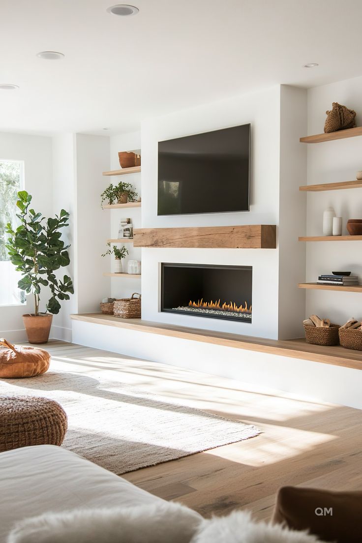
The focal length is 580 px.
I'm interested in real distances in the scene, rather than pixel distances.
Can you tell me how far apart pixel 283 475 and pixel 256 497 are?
0.31m

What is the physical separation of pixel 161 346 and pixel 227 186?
1.74 m

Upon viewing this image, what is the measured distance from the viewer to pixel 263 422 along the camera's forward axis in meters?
3.81

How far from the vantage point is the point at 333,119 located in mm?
4641

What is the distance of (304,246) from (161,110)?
2.06m

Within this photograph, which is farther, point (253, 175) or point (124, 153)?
point (124, 153)

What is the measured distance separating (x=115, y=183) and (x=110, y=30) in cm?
377

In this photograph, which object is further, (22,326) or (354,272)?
(22,326)

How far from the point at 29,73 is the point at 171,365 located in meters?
2.96

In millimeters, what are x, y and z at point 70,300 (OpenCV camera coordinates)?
(-1412, 366, 7320)

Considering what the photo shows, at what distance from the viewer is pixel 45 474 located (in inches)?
69.6

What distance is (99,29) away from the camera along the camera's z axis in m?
3.62

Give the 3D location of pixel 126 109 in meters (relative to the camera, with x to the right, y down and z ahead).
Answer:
(-0.55, -1.65, 5.86)

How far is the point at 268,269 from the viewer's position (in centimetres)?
509

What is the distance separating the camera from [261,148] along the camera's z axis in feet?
16.8

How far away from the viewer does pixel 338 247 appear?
192 inches

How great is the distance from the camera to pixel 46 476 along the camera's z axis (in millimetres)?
1741

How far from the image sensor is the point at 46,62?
4285 mm

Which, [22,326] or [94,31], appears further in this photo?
[22,326]

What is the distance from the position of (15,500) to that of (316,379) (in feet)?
10.6

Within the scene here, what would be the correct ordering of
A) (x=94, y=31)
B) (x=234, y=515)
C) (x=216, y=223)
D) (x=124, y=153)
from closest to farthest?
1. (x=234, y=515)
2. (x=94, y=31)
3. (x=216, y=223)
4. (x=124, y=153)

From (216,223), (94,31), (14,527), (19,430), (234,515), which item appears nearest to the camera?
(234,515)

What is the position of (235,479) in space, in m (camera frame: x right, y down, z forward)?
(0.27, 1.04, 2.87)
